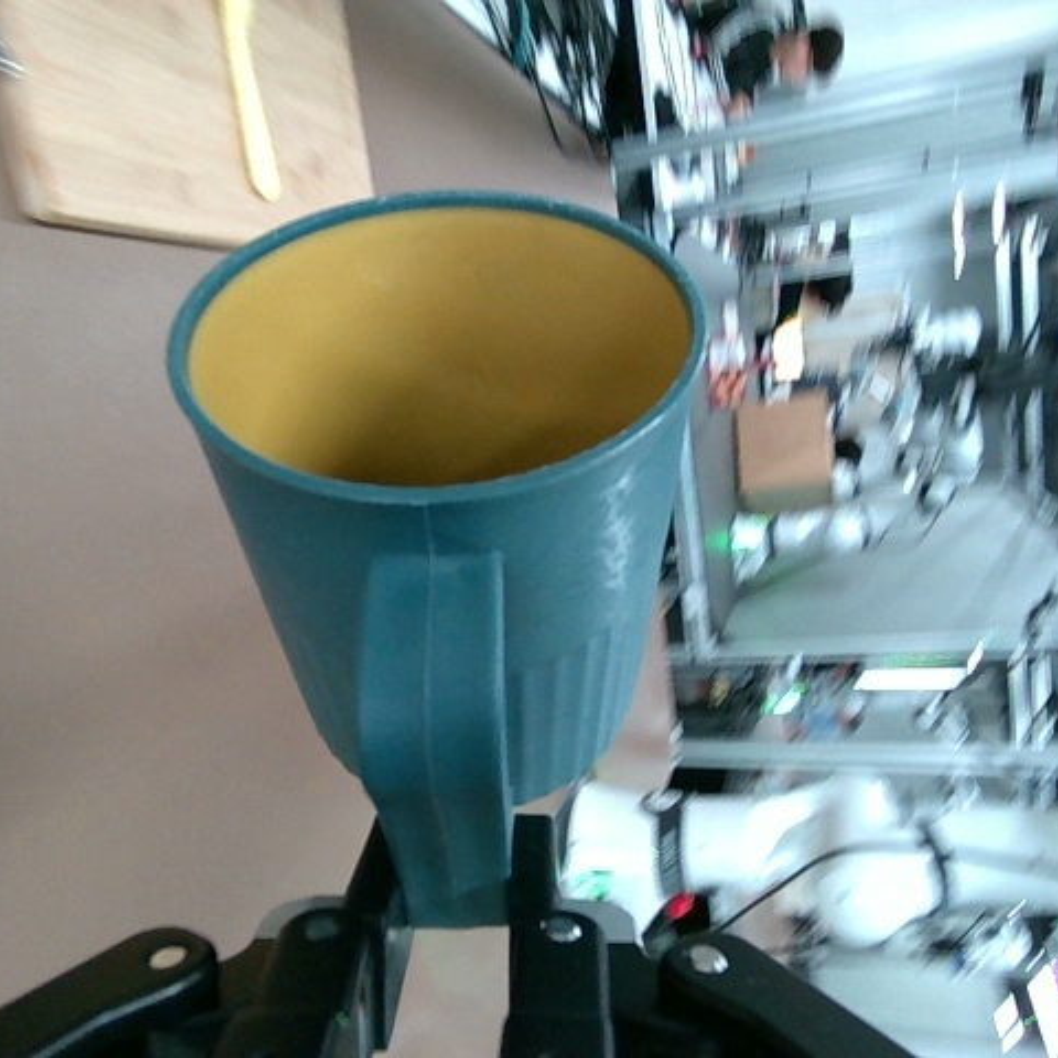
To crop the teal cup out of the photo while keeping the handle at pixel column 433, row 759, which edge should you trim from: top or bottom? top
Would a depth camera at this viewpoint give the teal cup a greater depth reading than the handle? yes
If you crop this photo a little at a time from the top edge, which of the handle or the teal cup gets cut off first? the teal cup
